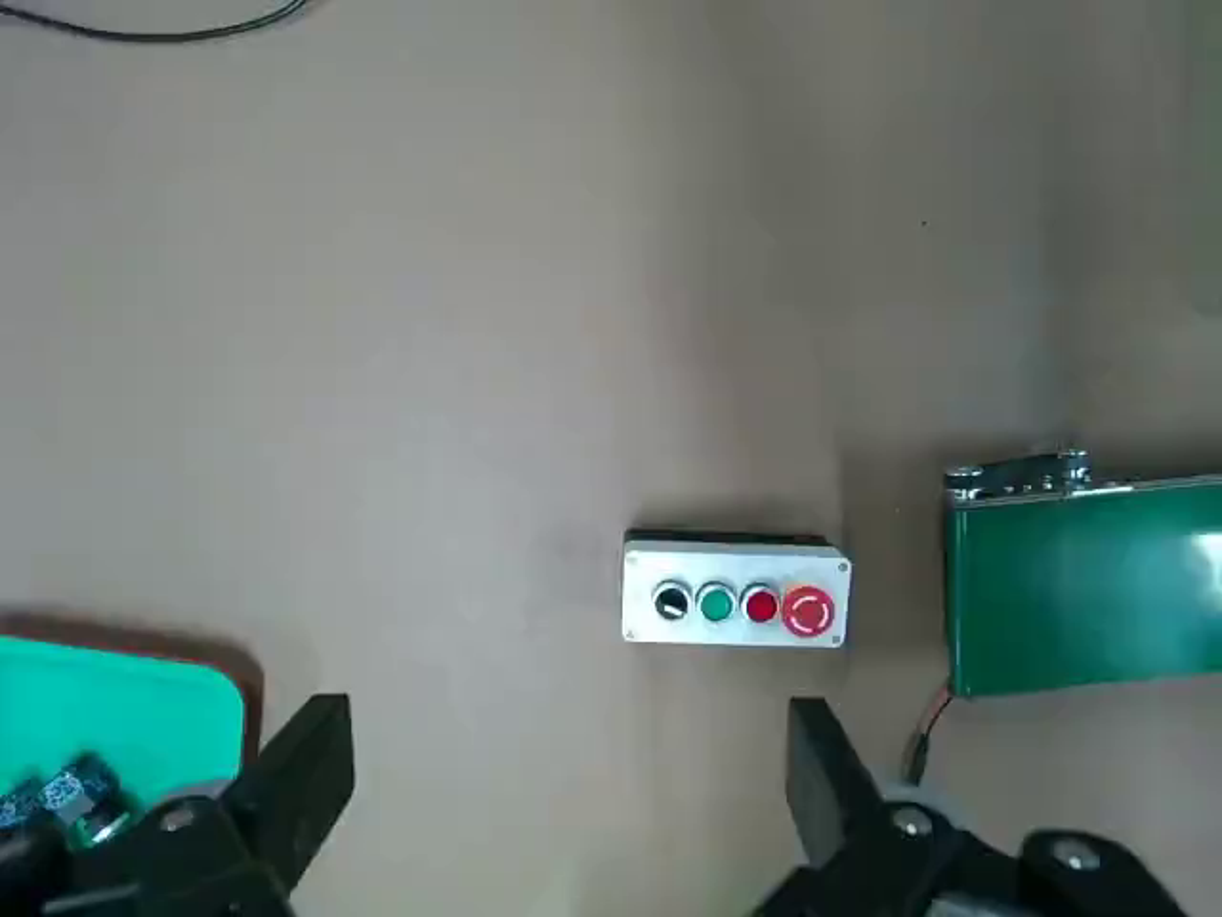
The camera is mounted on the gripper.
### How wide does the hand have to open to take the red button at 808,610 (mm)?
37 mm

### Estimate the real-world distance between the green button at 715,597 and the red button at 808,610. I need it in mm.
68 mm

